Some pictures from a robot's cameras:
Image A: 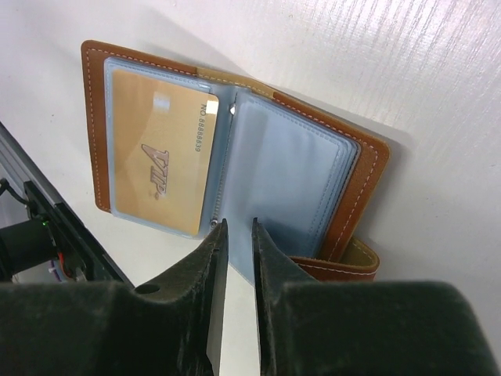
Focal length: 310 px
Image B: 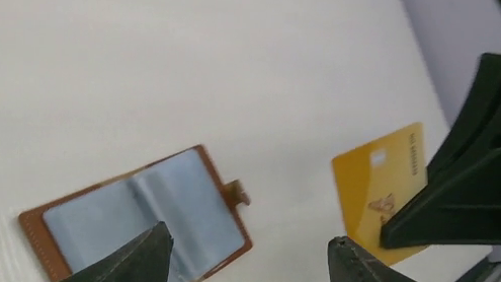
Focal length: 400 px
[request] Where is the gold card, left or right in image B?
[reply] right
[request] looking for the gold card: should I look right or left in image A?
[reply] left
